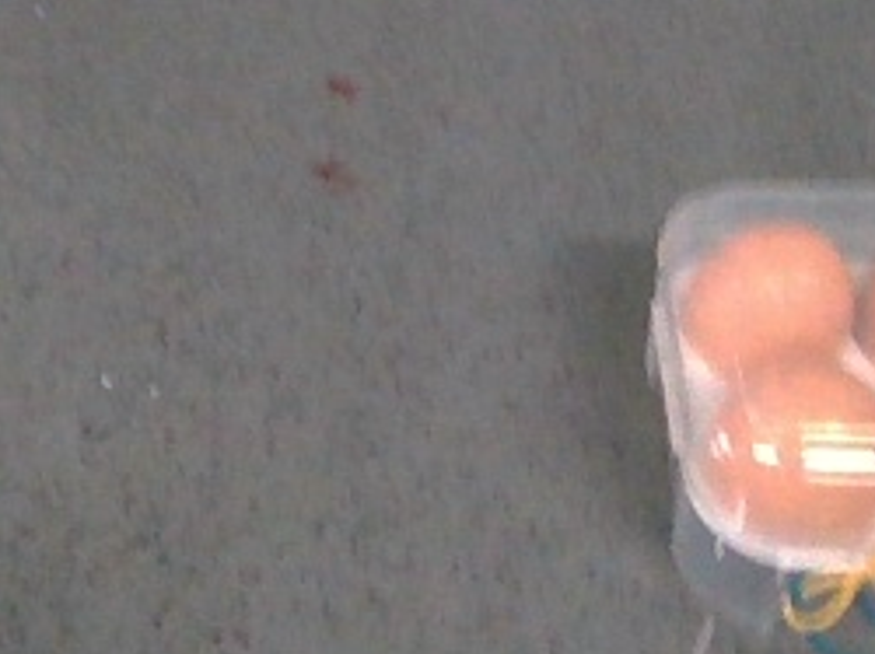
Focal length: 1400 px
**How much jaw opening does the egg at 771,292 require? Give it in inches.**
1.7 inches

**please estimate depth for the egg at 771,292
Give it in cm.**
35.0 centimetres

